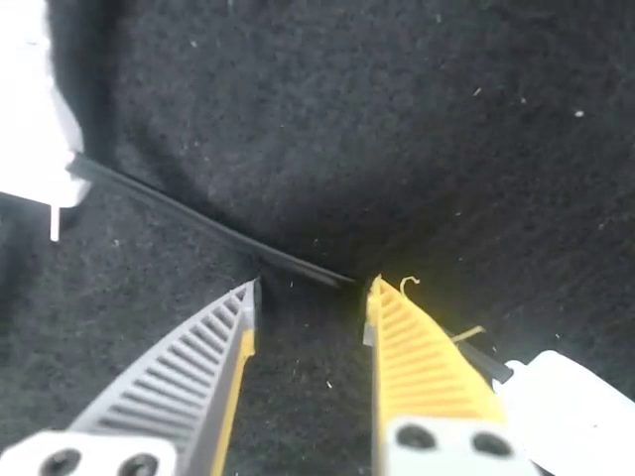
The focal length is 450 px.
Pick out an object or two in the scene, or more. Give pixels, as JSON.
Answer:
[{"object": "thin black cable", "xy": [220, 229]}]

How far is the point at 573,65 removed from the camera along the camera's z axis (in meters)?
0.10

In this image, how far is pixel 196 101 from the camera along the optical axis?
3.73 inches

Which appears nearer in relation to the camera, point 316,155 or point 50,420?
point 316,155

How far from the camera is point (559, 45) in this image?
0.09 meters

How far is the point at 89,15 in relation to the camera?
0.09 m

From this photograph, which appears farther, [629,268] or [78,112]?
[629,268]

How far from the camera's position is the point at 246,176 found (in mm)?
102

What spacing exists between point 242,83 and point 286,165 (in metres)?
0.02

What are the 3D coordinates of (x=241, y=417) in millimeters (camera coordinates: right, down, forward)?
(-19, 55, 134)

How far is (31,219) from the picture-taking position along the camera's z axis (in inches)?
4.07

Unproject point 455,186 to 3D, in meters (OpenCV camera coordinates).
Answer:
(0.035, -0.010, 0.106)

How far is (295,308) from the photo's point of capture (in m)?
0.12

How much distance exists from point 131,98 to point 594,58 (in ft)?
0.32

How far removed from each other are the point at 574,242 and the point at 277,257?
0.246 ft

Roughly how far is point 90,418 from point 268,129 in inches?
2.56

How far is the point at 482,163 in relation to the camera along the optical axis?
10.4 centimetres
